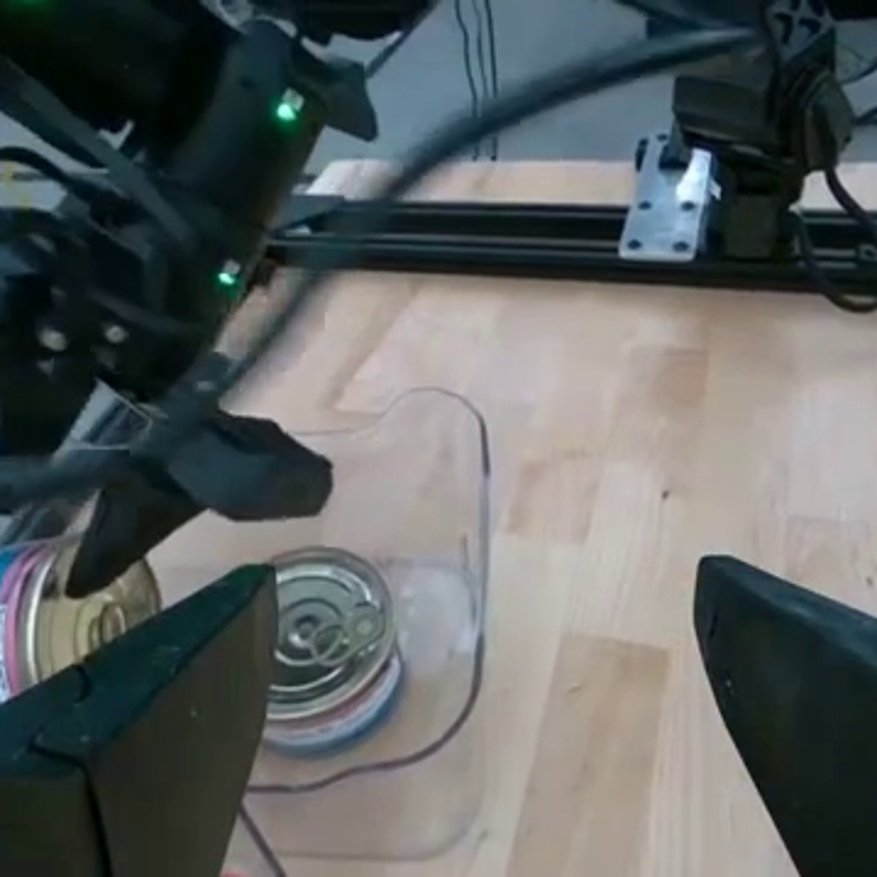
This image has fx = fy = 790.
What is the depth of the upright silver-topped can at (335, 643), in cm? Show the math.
Real span ~ 9.1 cm
Edges: (331, 747), (340, 549)
Apparent span = sqrt((340 - 331)**2 + (747 - 549)**2) = 198 px
Distance from the camera = focal length * real span / apparent span = 790 * 9.1 / 198 = 36.3 cm
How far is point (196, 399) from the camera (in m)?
0.25
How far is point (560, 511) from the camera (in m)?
0.42
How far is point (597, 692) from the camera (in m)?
0.34
